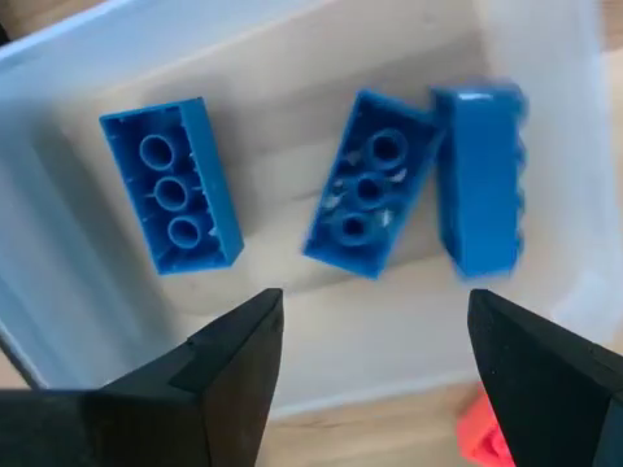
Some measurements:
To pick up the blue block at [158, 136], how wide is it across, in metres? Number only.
0.035
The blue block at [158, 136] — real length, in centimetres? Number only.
6.3
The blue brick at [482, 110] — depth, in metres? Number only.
0.124
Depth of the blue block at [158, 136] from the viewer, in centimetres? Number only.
14.9
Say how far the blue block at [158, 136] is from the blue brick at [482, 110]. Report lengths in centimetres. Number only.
11.0
